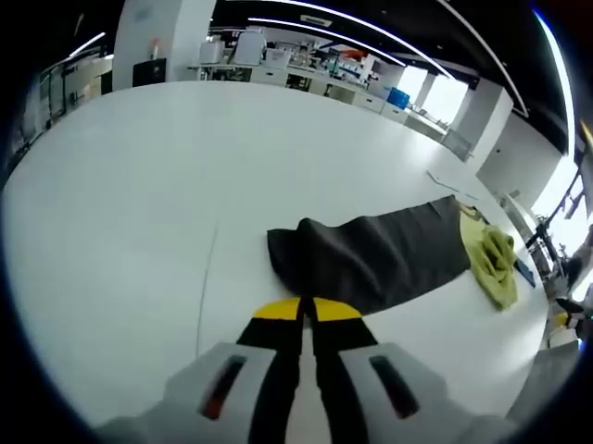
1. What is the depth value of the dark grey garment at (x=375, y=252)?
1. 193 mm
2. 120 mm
1
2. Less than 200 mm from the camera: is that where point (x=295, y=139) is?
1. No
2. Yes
1
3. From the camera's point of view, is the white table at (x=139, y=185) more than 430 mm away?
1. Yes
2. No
2
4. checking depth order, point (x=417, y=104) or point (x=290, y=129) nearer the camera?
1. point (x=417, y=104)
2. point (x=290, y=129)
2
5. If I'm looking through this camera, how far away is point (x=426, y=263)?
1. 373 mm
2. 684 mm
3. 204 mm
3
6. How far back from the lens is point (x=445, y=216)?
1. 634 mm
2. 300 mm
2
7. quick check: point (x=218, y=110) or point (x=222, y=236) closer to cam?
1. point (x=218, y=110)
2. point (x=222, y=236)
2
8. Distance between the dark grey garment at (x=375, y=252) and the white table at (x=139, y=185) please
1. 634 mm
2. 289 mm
2
